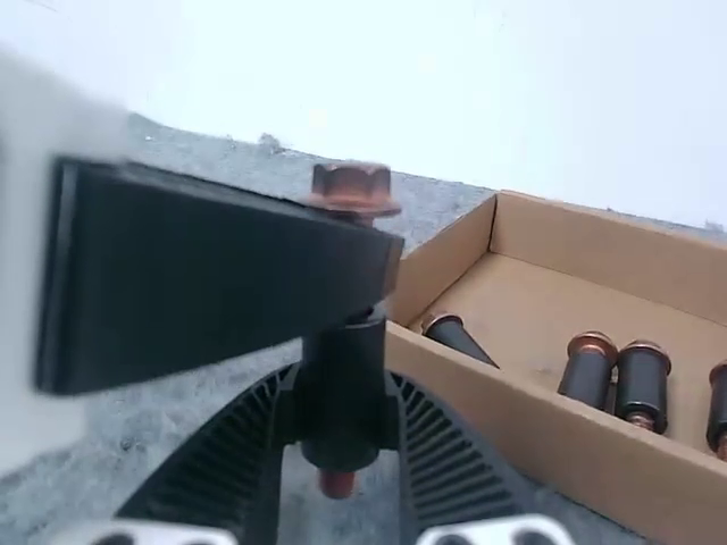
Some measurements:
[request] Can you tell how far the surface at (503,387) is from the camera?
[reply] approx. 172 millimetres
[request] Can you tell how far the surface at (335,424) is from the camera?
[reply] approx. 114 millimetres
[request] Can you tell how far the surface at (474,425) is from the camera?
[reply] approx. 190 millimetres
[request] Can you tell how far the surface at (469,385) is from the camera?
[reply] approx. 182 millimetres
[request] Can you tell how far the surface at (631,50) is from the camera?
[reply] approx. 352 millimetres
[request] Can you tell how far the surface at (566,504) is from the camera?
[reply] approx. 174 millimetres
